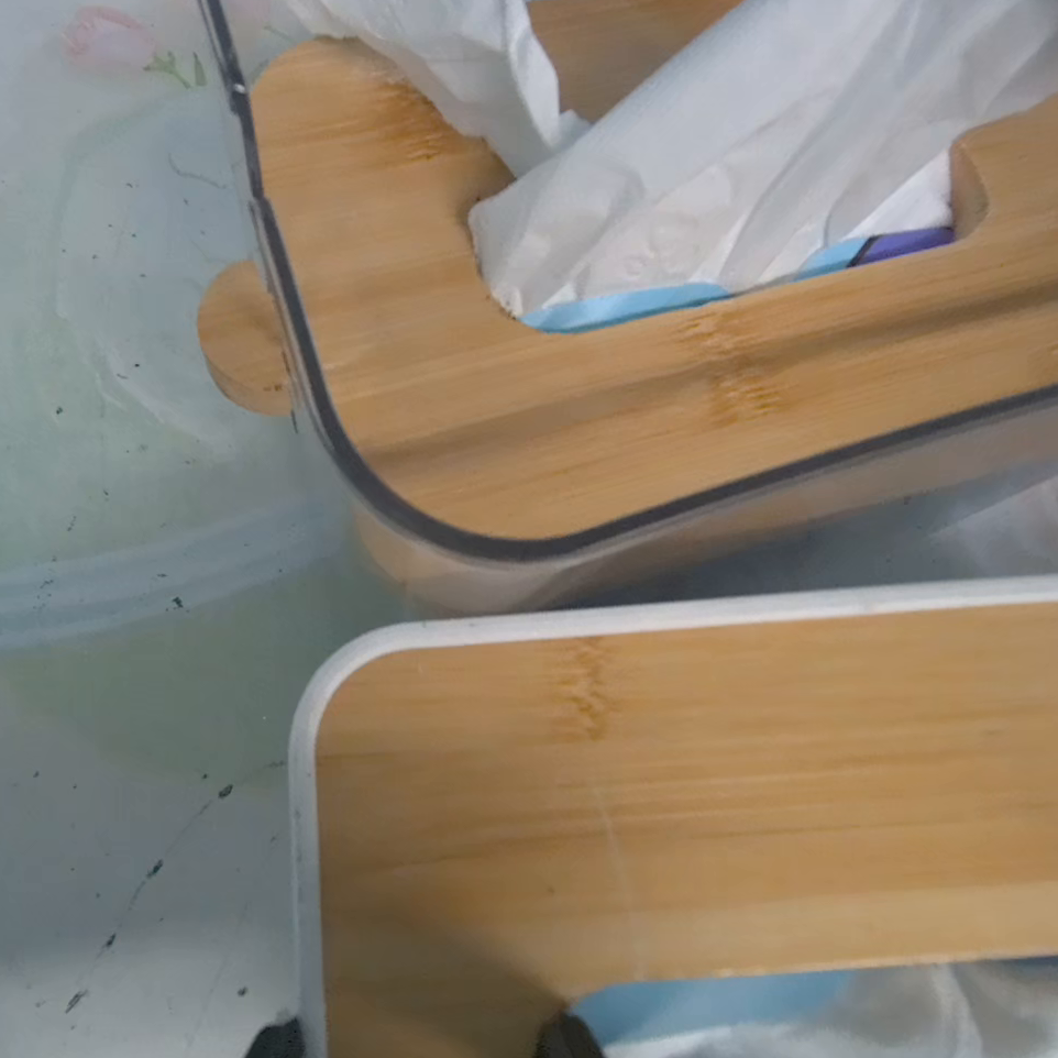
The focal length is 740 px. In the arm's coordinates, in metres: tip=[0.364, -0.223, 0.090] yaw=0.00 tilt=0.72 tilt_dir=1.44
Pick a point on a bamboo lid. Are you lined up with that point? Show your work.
Bamboo lid: at (877, 774)
Going straight down, the gripper lands at: (423, 1033)
Offset right in the picture: about 0.057 m
Offset up in the picture: about 0.030 m
Picture right, in the arm's axes = (cos(yaw), sin(yaw)) = (cos(0.00), sin(0.00)) = (1.000, 0.000)
Picture up, in the arm's axes = (-sin(yaw), cos(yaw)) = (0.000, 1.000)
Move = offset right * picture right + offset up * picture up = 0.057 * (1.000, 0.000) + 0.030 * (0.000, 1.000) = (0.057, 0.030) m
New position = tip + move = (0.364, -0.223) + (0.057, 0.030) = (0.421, -0.193) m
Length of the move = sqrt(0.057^2 + 0.030^2) = 0.064 m
Lined up (within 0.02 m)? 0.064 >= 0.02, so no
